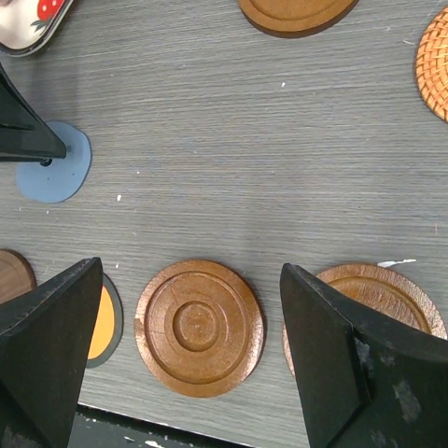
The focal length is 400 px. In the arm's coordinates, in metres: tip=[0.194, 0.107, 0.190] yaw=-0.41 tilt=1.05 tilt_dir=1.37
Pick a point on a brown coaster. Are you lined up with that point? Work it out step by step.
Brown coaster: pixel (200, 326)
Where the gripper would land if lowered straight down: (272, 274)
Gap right in the picture ≈ -0.060 m
Gap up in the picture ≈ -0.041 m
Picture right, in the arm's axes = (cos(yaw), sin(yaw)) = (cos(-0.41), sin(-0.41)) = (0.917, -0.399)
Picture up, in the arm's axes = (-sin(yaw), cos(yaw)) = (0.399, 0.917)
Move = gap right × picture right + gap up × picture up = -0.060 × (0.917, -0.399) + (-0.041) × (0.399, 0.917) = (-0.071, -0.014) m
Target = tip + move = (0.194, 0.107) + (-0.071, -0.014) = (0.123, 0.093) m
Length of the move = √((-0.071)² + (-0.014)²) = 0.072 m
Lined up (within 0.02 m)? 0.072 ≥ 0.02, so no
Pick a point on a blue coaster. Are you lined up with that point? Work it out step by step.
Blue coaster: pixel (49, 184)
Where the gripper would land if lowered straight down: (272, 274)
Gap right in the picture ≈ -0.217 m
Gap up in the picture ≈ 0.089 m
Picture right, in the arm's axes = (cos(yaw), sin(yaw)) = (cos(-0.41), sin(-0.41)) = (0.917, -0.399)
Picture up, in the arm's axes = (-sin(yaw), cos(yaw)) = (0.399, 0.917)
Move = gap right × picture right + gap up × picture up = -0.217 × (0.917, -0.399) + 0.089 × (0.399, 0.917) = (-0.163, 0.168) m
Target = tip + move = (0.194, 0.107) + (-0.163, 0.168) = (0.031, 0.275) m
Length of the move = √((-0.163)² + 0.168²) = 0.234 m
Lined up (within 0.02 m)? 0.234 ≥ 0.02, so no
